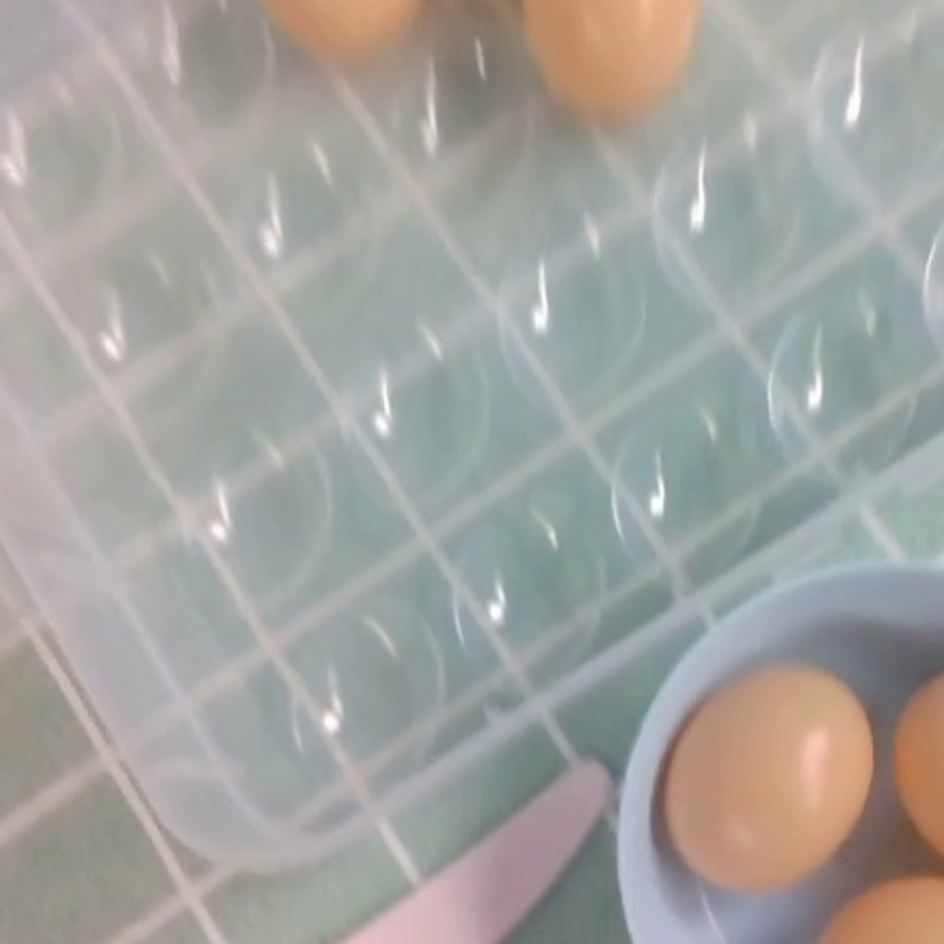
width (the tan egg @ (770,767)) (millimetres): 45
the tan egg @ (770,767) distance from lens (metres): 0.282
